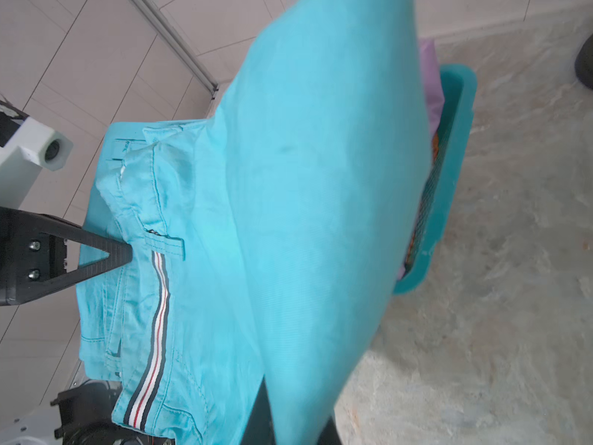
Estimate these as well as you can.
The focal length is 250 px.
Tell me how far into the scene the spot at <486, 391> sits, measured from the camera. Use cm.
27.4 cm
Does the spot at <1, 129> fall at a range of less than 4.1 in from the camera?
No
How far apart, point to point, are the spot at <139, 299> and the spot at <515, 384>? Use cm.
39.4 cm
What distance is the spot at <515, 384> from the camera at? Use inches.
10.4 in
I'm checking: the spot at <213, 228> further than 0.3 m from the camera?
No
